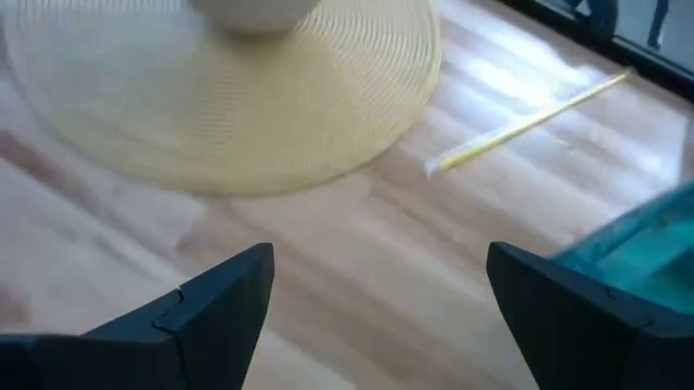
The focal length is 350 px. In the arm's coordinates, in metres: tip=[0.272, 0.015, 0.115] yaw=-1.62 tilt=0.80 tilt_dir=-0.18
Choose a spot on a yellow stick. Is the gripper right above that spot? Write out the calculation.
Yellow stick: pixel (457, 156)
Spot straight below the gripper: (341, 308)
Error right in the picture: about 0.095 m
Error up in the picture: about 0.125 m
Picture right, in the arm's axes = (cos(yaw), sin(yaw)) = (cos(-1.62), sin(-1.62)) = (-0.049, -0.999)
Picture up, in the arm's axes = (-sin(yaw), cos(yaw)) = (0.999, -0.049)
Move = error right * picture right + error up * picture up = 0.095 * (-0.049, -0.999) + 0.125 * (0.999, -0.049) = (0.120, -0.101) m
New position = tip + move = (0.272, 0.015) + (0.120, -0.101) = (0.392, -0.086) m
Length of the move = sqrt(0.120^2 + (-0.101)^2) = 0.157 m
Lined up (within 0.02 m)? 0.157 >= 0.02, so no
